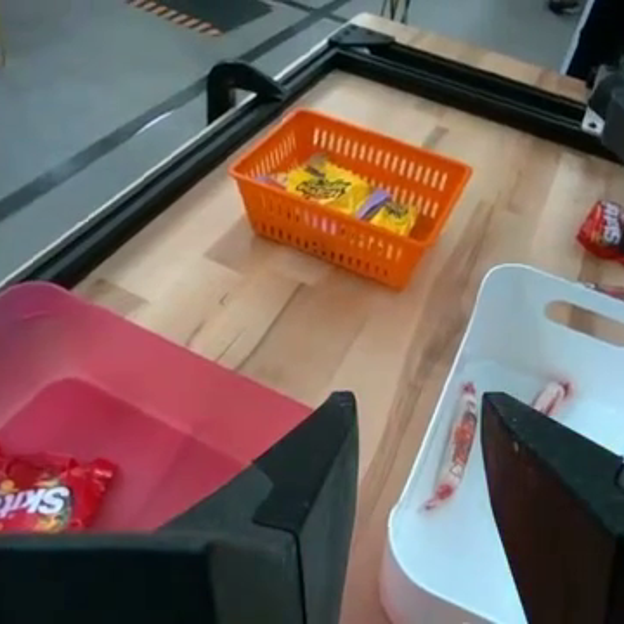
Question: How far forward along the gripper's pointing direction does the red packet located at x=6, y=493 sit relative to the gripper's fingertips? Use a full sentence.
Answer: Along the tool axis, the red packet located at x=6, y=493 sits beyond the tool tip by 4.8 inches.

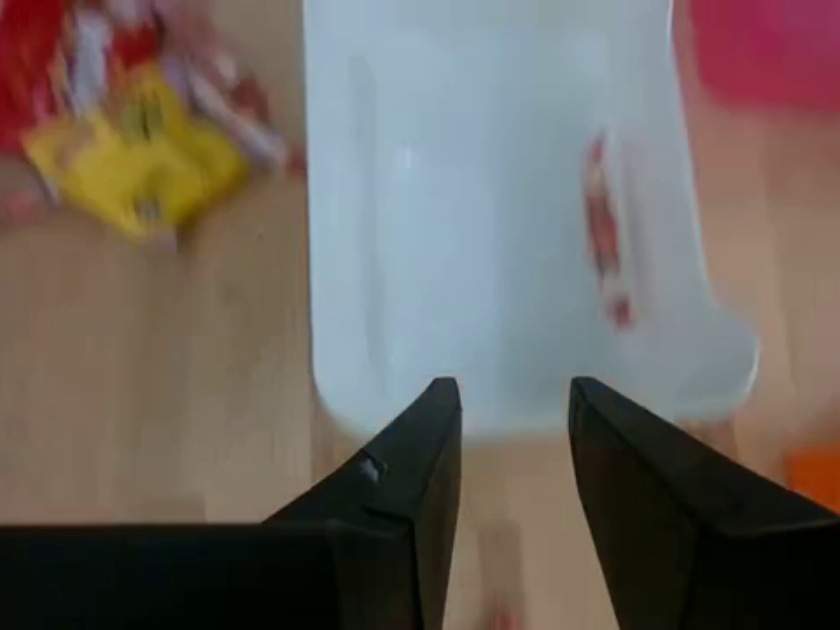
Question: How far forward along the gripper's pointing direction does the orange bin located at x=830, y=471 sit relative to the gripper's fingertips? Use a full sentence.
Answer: Along the tool axis, the orange bin located at x=830, y=471 sits beyond the tool tip by 3.4 inches.

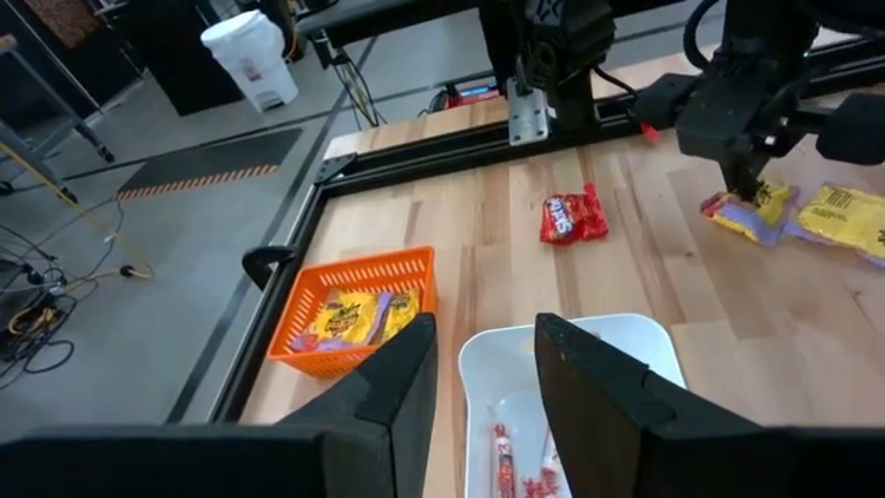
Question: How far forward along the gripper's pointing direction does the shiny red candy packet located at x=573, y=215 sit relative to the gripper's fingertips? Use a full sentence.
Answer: Along the tool axis, the shiny red candy packet located at x=573, y=215 sits beyond the tool tip by 14.0 inches.

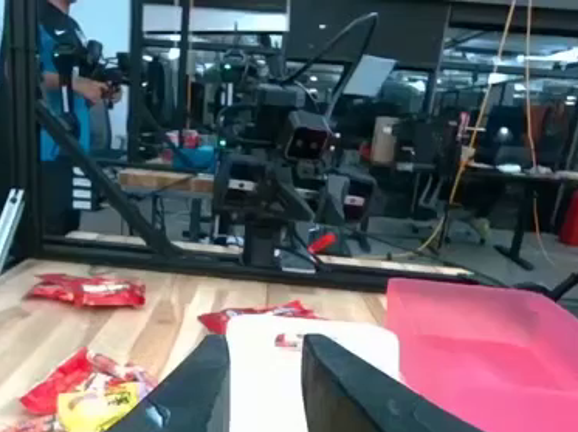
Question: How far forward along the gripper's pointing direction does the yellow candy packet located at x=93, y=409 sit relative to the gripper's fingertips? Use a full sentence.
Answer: Along the tool axis, the yellow candy packet located at x=93, y=409 sits beyond the tool tip by 8.7 inches.

